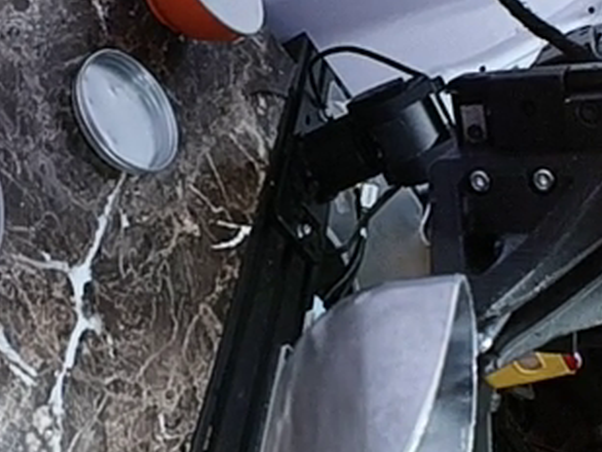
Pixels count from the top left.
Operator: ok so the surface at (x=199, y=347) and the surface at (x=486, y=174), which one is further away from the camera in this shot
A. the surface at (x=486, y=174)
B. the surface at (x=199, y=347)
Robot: B.
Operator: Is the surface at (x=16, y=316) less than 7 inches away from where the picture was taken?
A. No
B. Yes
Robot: A.
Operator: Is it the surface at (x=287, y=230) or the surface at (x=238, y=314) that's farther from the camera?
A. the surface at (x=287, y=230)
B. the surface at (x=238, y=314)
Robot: A.
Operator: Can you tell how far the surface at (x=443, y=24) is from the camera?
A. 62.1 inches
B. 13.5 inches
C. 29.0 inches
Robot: C.
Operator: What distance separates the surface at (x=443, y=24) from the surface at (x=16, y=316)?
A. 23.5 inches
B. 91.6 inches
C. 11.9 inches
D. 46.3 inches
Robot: A.
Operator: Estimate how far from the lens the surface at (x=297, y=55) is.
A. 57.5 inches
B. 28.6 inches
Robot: B.
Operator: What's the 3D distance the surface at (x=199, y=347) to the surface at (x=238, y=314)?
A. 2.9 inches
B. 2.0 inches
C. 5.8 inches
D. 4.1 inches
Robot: B.
